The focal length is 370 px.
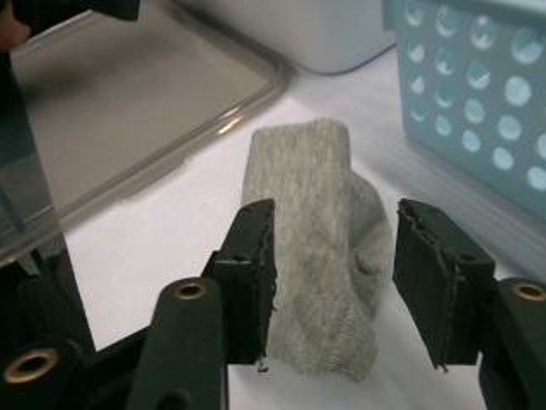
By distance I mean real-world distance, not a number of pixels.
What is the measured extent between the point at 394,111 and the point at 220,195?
10.6 cm

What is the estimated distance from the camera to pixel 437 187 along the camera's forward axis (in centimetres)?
16.2

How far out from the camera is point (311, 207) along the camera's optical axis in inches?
4.68

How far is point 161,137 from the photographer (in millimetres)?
245

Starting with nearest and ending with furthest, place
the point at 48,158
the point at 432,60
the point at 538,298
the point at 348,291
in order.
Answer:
the point at 538,298 → the point at 348,291 → the point at 432,60 → the point at 48,158

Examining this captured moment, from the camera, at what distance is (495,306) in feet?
0.209

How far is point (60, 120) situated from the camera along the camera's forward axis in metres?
0.299

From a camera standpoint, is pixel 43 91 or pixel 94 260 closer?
pixel 94 260

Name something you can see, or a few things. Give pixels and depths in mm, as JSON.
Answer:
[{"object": "grey sock", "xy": [325, 257], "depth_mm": 111}]

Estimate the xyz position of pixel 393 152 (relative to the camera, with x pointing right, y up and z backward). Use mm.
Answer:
(61, 26, -182)

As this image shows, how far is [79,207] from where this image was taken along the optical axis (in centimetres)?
21.8

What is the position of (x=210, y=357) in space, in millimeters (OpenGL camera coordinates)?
(-9, -22, -54)

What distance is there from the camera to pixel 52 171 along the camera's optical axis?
10.00 inches

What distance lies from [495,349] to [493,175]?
103mm

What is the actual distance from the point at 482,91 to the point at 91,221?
0.202 m

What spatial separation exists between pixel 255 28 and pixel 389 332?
0.234 m

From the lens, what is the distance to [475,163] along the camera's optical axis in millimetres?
149
